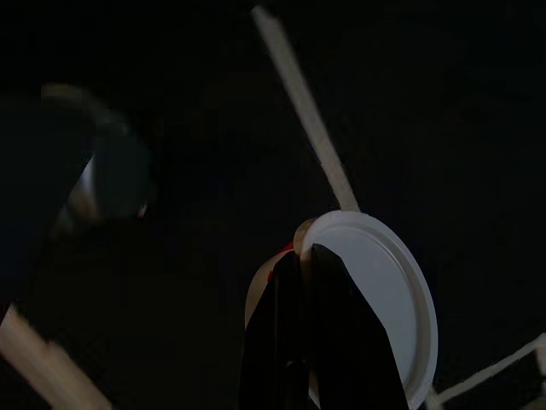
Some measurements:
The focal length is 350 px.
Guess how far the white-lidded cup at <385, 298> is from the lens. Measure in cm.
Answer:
12.3 cm
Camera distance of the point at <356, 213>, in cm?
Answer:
12.5 cm
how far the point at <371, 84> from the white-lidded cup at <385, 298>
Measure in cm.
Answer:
39.4 cm
